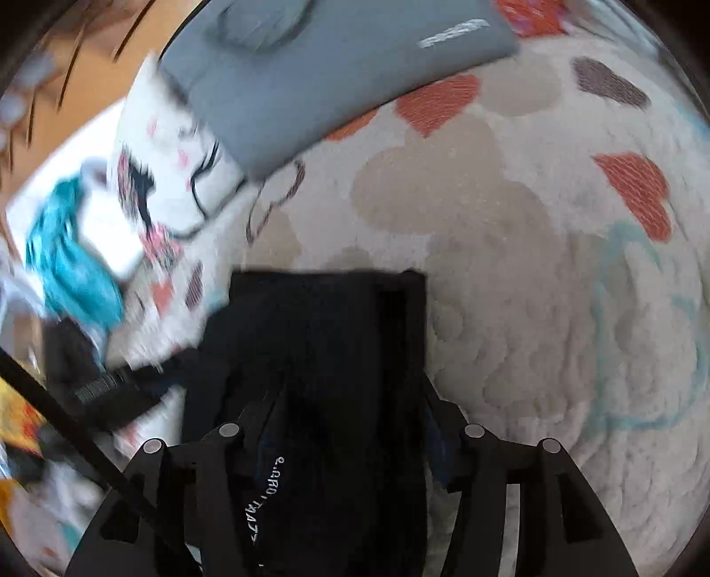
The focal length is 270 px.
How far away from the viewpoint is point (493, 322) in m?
0.113

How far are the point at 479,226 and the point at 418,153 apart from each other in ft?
0.273

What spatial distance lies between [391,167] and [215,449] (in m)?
0.200

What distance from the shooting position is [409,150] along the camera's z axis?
17.9cm

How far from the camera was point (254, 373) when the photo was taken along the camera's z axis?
0.135m

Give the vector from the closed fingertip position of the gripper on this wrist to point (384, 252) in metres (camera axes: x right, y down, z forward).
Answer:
(0.019, -0.069, 0.033)

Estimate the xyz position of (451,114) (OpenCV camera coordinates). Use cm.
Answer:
(7.9, -15.1, 16.5)

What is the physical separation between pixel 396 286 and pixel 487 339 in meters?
0.048

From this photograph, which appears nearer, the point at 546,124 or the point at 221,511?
the point at 221,511

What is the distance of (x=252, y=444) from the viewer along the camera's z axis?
7.3 cm

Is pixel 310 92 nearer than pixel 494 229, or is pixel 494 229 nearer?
pixel 494 229

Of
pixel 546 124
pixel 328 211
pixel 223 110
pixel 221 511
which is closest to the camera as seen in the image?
pixel 221 511

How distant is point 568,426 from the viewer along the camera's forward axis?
0.077m

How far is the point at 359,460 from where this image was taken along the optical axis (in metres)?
0.092

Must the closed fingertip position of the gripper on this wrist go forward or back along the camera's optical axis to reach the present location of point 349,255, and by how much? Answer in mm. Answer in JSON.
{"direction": "forward", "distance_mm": 49}

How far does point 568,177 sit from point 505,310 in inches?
3.52

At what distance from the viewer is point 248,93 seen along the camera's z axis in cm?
23.8

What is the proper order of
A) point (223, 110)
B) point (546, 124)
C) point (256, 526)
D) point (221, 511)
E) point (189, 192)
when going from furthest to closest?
point (189, 192) → point (223, 110) → point (546, 124) → point (256, 526) → point (221, 511)

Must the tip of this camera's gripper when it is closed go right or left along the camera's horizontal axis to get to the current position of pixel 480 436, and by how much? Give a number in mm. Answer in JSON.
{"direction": "right", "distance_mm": 39}

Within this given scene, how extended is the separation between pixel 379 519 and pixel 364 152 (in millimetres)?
251

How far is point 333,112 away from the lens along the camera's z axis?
0.241 m

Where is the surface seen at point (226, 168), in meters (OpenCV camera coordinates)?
(-0.180, -0.201, 0.330)

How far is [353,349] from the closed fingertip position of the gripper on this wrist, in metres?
0.029

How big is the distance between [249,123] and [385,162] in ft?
0.685

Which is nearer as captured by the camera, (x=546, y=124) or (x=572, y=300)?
(x=572, y=300)

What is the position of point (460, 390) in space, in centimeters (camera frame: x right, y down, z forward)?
(4.9, 3.7, 11.2)

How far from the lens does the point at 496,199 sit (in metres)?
0.129
